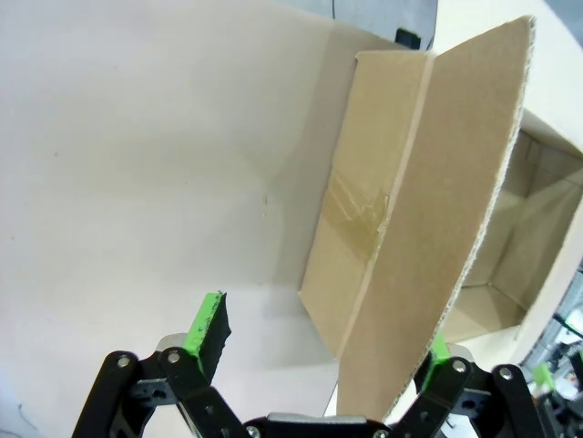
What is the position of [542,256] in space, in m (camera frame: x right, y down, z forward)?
(0.368, 0.048, 0.385)

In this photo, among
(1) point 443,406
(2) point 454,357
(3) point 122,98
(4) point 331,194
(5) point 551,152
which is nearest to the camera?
(1) point 443,406

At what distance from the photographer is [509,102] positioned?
9.0 centimetres

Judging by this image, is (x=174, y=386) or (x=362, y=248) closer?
(x=174, y=386)

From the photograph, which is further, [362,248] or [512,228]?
[512,228]

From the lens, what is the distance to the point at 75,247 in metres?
0.26

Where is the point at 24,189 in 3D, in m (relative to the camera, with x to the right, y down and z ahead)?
(-0.236, -0.030, 0.223)

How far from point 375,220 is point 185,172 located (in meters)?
0.16

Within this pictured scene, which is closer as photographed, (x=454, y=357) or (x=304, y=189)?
(x=454, y=357)

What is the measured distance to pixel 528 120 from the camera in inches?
10.61

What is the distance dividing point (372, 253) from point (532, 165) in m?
0.37

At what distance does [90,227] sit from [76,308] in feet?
0.32

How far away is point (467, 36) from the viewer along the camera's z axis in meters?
0.18

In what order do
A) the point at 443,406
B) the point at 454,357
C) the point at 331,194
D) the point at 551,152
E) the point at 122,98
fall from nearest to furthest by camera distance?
the point at 443,406
the point at 454,357
the point at 122,98
the point at 331,194
the point at 551,152

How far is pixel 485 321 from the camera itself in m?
0.37

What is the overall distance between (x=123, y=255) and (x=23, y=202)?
0.11 m

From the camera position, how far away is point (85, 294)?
0.28 m

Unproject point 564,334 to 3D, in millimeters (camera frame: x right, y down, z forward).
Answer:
(1482, 600, 1278)

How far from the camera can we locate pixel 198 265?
306 mm

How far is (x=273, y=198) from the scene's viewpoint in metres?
0.30

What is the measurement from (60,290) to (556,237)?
0.62 metres

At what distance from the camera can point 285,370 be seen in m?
0.41

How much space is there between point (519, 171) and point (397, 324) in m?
0.39
